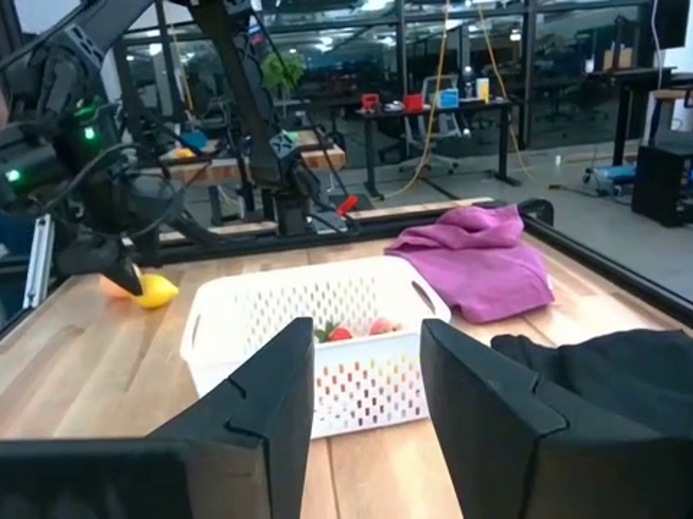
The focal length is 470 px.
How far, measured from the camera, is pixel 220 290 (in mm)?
432

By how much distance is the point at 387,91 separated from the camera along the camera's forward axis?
12.077 feet

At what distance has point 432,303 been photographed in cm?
37.3

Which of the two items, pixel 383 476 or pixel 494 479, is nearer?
pixel 494 479

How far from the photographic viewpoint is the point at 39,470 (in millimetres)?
35

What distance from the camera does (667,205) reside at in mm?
3234

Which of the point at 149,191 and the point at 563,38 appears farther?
the point at 563,38

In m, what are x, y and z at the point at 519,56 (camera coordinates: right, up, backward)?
(1.384, 1.630, -3.788)

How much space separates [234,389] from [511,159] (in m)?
4.849

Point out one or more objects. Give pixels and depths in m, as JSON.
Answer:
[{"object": "lemon", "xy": [158, 290], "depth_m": 0.583}]

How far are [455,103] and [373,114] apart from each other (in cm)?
64.3

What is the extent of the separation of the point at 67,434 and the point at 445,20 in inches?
155.04

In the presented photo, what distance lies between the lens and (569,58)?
3.875m

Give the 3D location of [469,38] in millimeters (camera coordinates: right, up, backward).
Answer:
(953, 1715, -3640)

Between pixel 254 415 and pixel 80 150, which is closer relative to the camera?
pixel 254 415

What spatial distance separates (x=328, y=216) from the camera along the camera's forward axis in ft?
2.638

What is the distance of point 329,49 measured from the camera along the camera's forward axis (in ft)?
11.541

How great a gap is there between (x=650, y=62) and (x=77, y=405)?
172.59 inches
